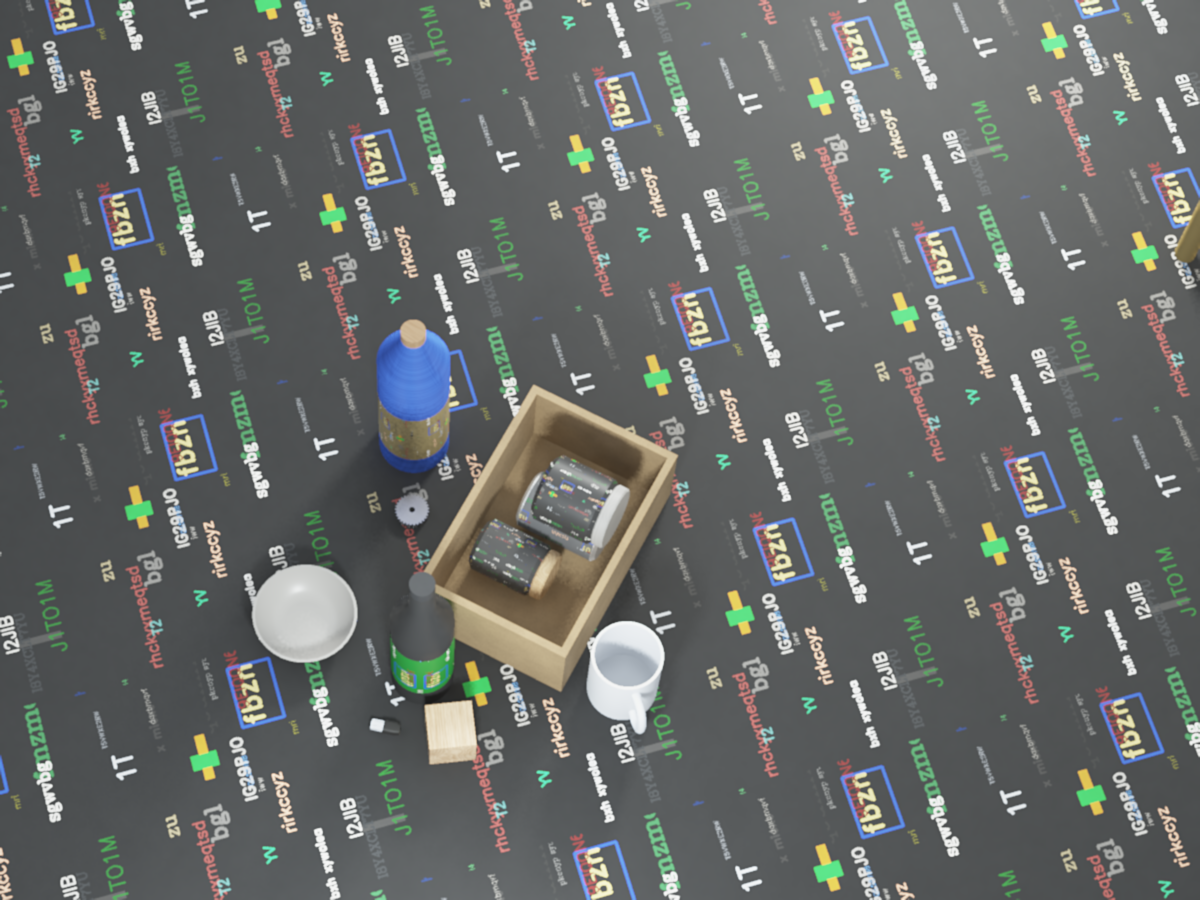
The actual distance between the spot at pixel 390,434 and the bowl @ 304,613 is close to 0.24 m.
The estimated depth of the spot at pixel 518,585 from the camera is 3.54 m.
Along the camera's viewing axis, the plug @ 386,727 is 3.49 m out.
The range from the camera to the bottle @ 422,642 is 3.34 m.
In this image, the depth of the spot at pixel 390,434 is roughly 3.56 m.
The distance from the spot at pixel 593,677 to the bottle @ 422,642 is 0.24 m.
Taking depth into account, the plug @ 386,727 and the jar @ 579,501 are 0.36 m apart.
In the real scene, the spot at pixel 518,585 and the spot at pixel 901,436 are separated by 0.55 m, point to point.
